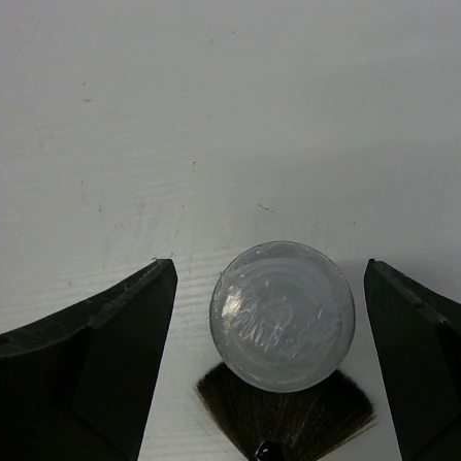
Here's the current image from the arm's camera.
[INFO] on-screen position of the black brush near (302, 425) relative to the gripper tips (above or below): Below.
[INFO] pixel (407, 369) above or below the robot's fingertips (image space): Below.
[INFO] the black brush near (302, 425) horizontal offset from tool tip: Right: 1.6 cm.
